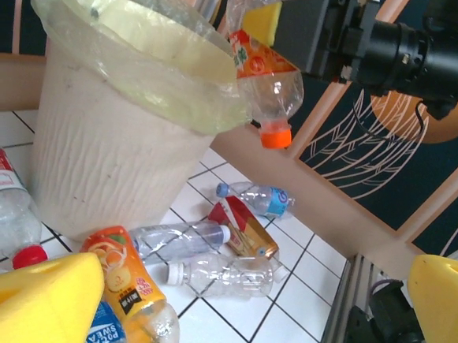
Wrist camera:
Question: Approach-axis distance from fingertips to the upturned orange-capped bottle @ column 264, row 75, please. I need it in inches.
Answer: 8.2 in

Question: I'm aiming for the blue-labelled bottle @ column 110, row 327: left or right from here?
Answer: left

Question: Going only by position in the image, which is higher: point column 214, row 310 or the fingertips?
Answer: the fingertips

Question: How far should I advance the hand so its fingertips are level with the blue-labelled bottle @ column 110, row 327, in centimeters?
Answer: 13.6 cm

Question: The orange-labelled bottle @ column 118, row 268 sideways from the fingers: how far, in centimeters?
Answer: 16.5 cm left

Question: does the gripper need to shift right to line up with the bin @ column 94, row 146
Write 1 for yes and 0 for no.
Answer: 0

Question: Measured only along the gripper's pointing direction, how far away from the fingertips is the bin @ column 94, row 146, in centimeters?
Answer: 25.9 cm

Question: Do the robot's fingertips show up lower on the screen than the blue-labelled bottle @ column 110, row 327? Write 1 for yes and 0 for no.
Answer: 0

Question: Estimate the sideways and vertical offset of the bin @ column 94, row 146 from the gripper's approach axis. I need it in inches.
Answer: 7.3 in left and 3.1 in down

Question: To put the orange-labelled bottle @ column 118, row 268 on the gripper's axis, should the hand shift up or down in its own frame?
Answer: down

